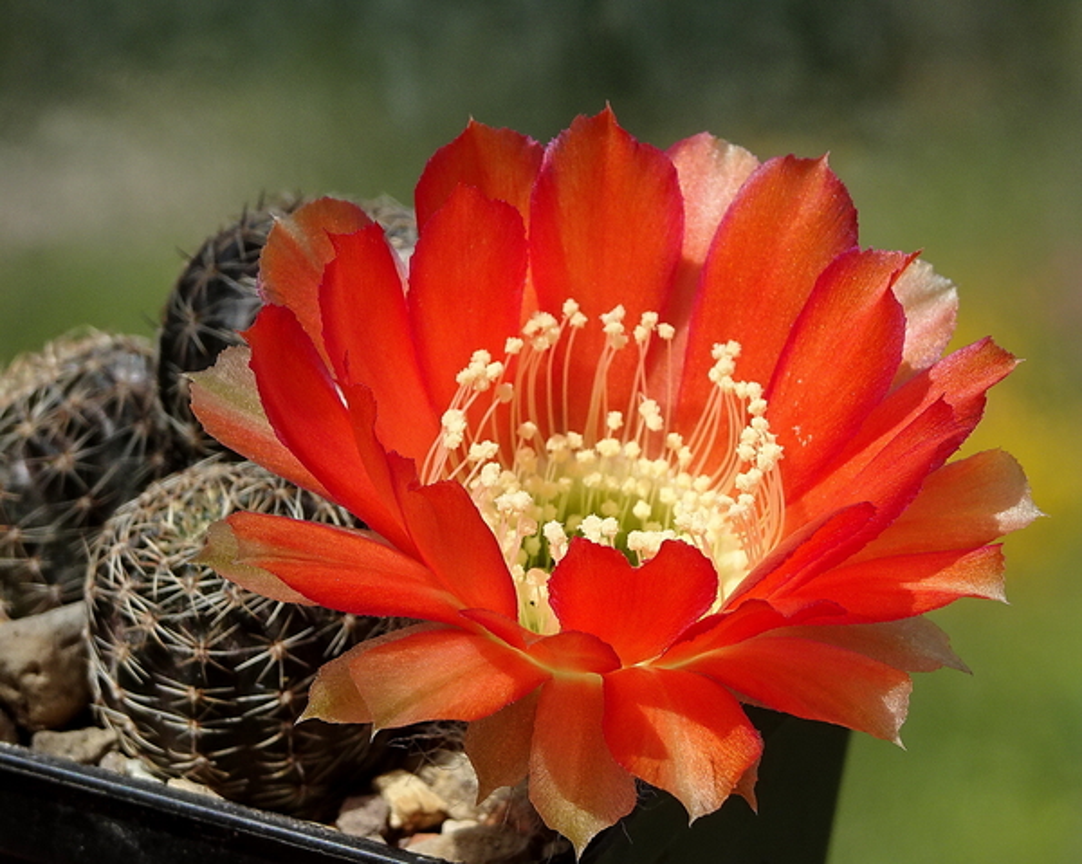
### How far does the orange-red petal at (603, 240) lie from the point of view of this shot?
Around 13.6 centimeters.

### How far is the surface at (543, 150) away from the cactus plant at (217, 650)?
Around 4.0 centimeters.

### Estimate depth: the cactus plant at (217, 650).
Around 14.1 centimeters.

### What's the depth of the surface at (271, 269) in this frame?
Around 12.9 centimeters.

